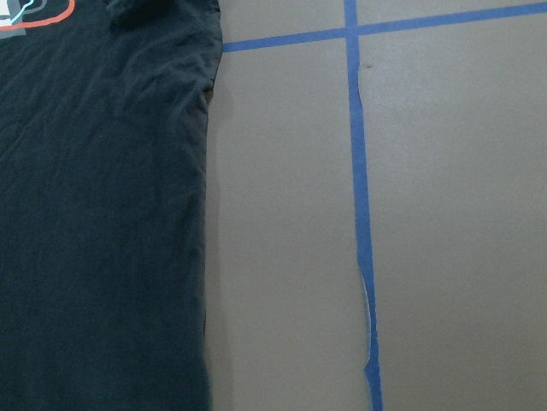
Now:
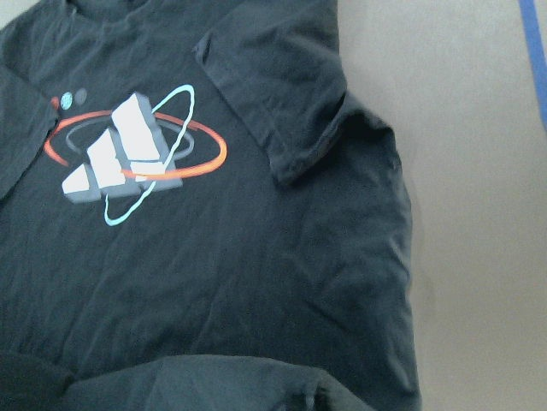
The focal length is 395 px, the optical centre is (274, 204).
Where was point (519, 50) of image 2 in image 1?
[346, 172]
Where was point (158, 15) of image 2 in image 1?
out of view
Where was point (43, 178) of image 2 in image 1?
out of view
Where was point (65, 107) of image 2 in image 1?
out of view
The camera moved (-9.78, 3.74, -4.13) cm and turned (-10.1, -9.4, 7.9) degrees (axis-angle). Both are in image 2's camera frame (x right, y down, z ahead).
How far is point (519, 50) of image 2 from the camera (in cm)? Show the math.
Match in image 1: (346, 172)
Lens distortion: small
Corrected for the turn = (346, 172) rotated by (10.1, 9.4, -7.9) degrees = (409, 82)
Shift in x = 409 - 519 = -110 px
Pixels from centre = 409 - 274 = 135 px
Depth = (focal length * move right - pixels from centre * move ahead) / shift = (395 * (-9.78) - 135 * (-4.13)) / (-110) = (-3863.1 - (-557.55)) / (-110) = -3305.55 / (-110) = 30.1 cm
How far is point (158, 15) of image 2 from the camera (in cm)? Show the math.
Match in image 1: out of view, so can't triangulate
Depth: about 42.2 cm
